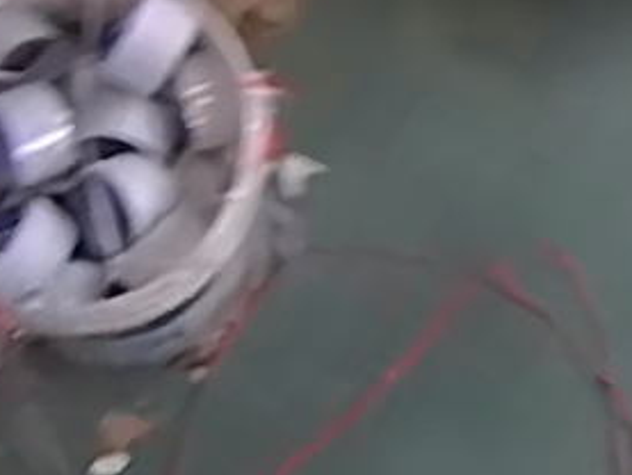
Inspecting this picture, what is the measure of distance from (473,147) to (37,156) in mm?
579

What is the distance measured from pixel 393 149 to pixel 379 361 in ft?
0.79

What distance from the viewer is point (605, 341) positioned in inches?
62.73

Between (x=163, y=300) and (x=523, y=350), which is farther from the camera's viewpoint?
(x=523, y=350)

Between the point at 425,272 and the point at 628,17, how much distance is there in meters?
0.37

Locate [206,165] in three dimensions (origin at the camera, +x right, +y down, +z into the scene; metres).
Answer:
(-0.101, -0.067, 1.286)

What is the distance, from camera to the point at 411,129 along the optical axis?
158.0cm

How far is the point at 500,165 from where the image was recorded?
159.0cm

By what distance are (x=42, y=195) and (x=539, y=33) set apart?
649 mm

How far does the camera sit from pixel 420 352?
61.55 inches

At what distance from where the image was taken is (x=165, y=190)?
3.974 feet

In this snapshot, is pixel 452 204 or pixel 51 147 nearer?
pixel 51 147

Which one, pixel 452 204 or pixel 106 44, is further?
pixel 452 204

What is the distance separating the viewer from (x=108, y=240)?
116.0 cm

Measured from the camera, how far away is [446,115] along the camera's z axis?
158.4 cm

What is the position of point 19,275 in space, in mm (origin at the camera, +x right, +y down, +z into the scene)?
(-249, 31, 1175)

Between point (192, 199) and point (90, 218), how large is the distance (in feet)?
0.33

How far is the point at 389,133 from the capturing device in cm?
157.7

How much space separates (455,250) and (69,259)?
1.775 ft

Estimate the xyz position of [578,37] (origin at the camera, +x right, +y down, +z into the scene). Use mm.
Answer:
(299, -227, 1576)

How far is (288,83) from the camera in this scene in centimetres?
156.1
